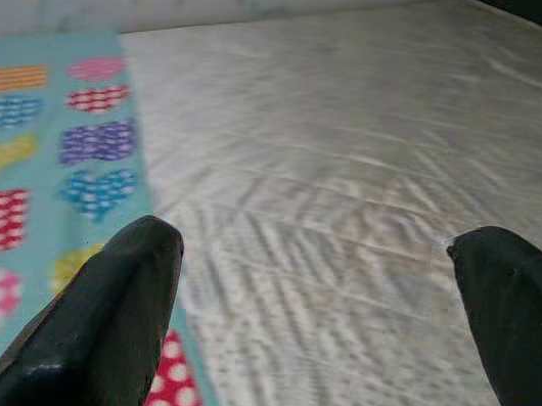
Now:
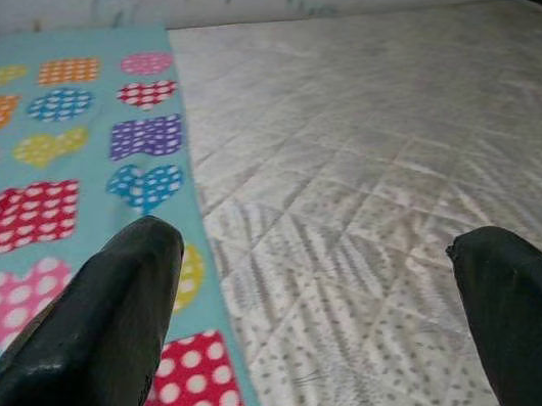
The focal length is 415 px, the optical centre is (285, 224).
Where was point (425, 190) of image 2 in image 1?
[376, 182]
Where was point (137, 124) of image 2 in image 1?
[88, 129]
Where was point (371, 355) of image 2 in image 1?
[326, 342]
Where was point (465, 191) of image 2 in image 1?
[414, 181]
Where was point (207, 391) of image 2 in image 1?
[163, 389]
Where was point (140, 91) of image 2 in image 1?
[91, 96]
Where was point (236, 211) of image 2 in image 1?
[191, 211]
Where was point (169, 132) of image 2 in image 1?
[122, 136]
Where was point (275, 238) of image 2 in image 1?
[230, 236]
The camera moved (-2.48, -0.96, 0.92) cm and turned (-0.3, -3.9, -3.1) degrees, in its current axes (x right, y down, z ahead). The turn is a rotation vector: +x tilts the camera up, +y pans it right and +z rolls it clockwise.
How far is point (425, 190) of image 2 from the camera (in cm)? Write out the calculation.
Same point in image 1: (376, 182)
Lens distortion: small
Without the rotation = (376, 182) rotated by (0.3, 3.9, 3.1) degrees = (408, 185)
Disparity in x = 408 − 425 = -17 px
Pixels from centre = 408 − 285 = 123 px
Depth = (focal length × move right − pixels from centre × move ahead) ÷ disparity = (415 × (-2.48) − 123 × 0.92) ÷ (-17) = (-1029.2 − 113.16) ÷ (-17) = -1142.36 ÷ (-17) = 67.2 cm
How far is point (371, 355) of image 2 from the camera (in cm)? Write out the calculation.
Same point in image 1: (326, 342)
Lens distortion: small
Without the rotation = (326, 342) rotated by (0.3, 3.9, 3.1) degrees = (348, 343)
Disparity in x = 348 − 371 = -23 px
Pixels from centre = 348 − 285 = 63 px
Depth = (focal length × move right − pixels from centre × move ahead) ÷ disparity = (415 × (-2.48) − 63 × 0.92) ÷ (-23) = (-1029.2 − 57.96) ÷ (-23) = -1087.16 ÷ (-23) = 47.3 cm
